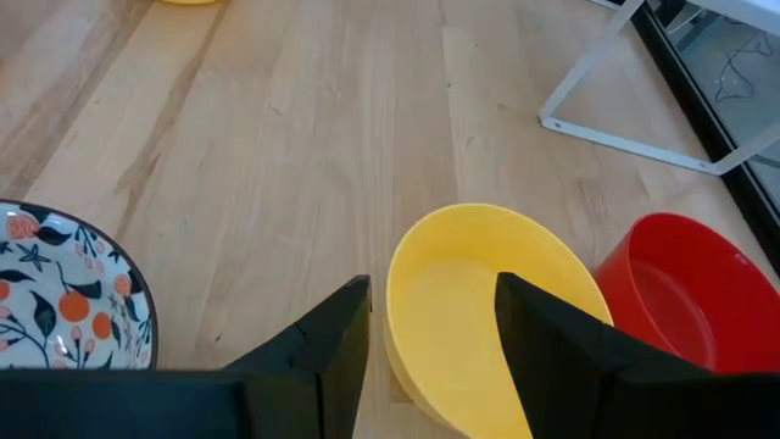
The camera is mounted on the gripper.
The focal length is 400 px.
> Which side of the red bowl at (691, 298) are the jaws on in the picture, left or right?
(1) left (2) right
1
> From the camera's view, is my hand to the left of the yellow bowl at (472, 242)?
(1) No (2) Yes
2
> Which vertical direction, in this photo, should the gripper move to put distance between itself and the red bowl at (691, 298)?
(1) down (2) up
2
